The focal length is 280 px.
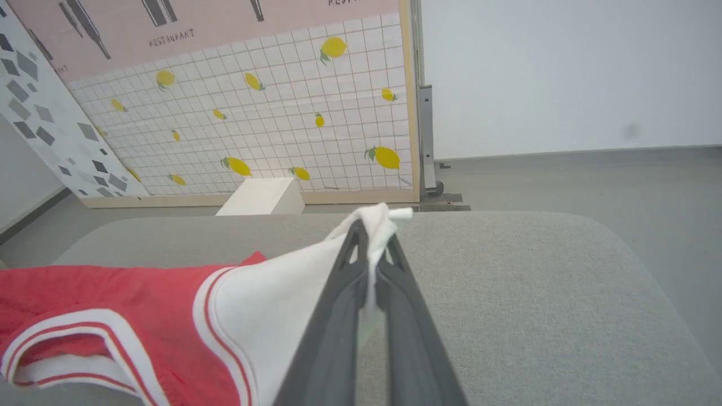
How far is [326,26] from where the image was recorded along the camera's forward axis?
2.357ft

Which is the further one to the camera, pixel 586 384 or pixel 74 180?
pixel 74 180

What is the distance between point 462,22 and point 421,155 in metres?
0.420

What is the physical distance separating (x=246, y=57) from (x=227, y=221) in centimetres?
53.0

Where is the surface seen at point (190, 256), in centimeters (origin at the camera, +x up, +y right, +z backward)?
(-9.2, -29.3, -47.2)

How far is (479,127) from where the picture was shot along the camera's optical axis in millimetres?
999

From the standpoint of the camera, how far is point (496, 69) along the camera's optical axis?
2.862 feet

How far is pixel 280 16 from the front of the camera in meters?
0.720

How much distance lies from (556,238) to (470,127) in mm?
704

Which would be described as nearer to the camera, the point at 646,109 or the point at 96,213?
the point at 646,109

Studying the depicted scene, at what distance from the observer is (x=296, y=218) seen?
0.521 metres

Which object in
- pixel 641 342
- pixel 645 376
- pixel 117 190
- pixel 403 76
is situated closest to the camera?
pixel 645 376

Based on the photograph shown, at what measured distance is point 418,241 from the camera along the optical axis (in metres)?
0.419

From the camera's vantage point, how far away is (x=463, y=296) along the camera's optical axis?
33.6 cm

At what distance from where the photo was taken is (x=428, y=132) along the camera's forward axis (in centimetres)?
100.6

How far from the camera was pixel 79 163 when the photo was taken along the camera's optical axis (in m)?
1.238

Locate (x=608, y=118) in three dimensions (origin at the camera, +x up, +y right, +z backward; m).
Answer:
(0.279, 0.817, -0.898)

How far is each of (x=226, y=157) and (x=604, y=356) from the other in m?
1.145

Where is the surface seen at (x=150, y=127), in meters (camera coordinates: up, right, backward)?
(0.284, -0.795, -1.030)

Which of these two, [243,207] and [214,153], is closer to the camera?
[243,207]

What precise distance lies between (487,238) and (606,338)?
16.9cm

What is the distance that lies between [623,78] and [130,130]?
67.50 inches

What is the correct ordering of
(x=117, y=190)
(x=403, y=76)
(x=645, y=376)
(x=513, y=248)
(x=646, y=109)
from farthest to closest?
1. (x=117, y=190)
2. (x=646, y=109)
3. (x=403, y=76)
4. (x=513, y=248)
5. (x=645, y=376)
